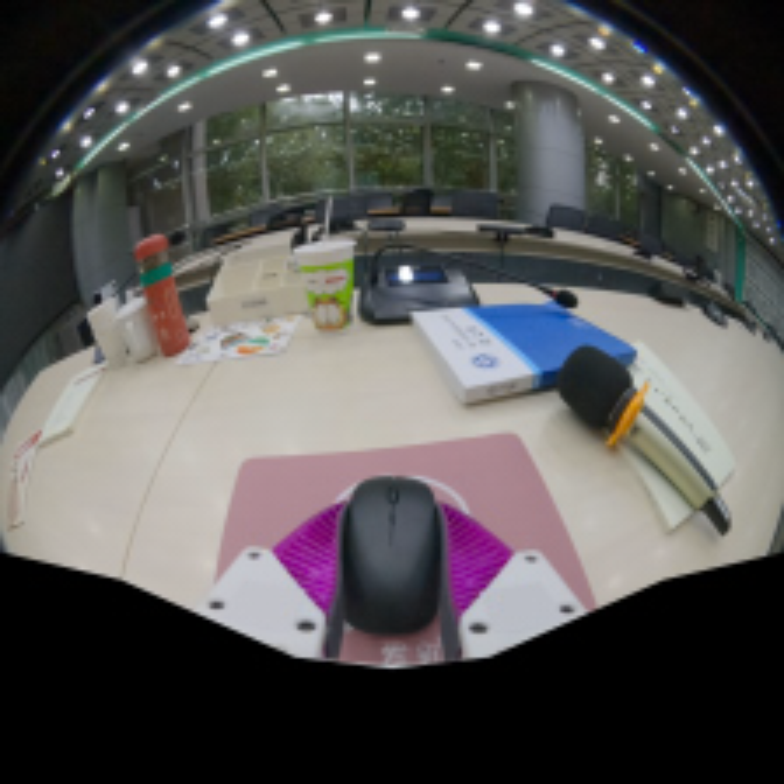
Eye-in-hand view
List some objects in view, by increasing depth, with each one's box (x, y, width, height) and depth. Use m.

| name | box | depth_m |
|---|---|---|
| pink mouse pad | [217, 434, 378, 231] | 0.233 |
| blue and white book | [413, 304, 224, 98] | 0.351 |
| red bottle | [133, 234, 56, 123] | 0.367 |
| green paper cup | [294, 238, 63, 94] | 0.391 |
| colorful sticker sheet | [175, 315, 126, 49] | 0.467 |
| beige box | [206, 248, 102, 78] | 0.538 |

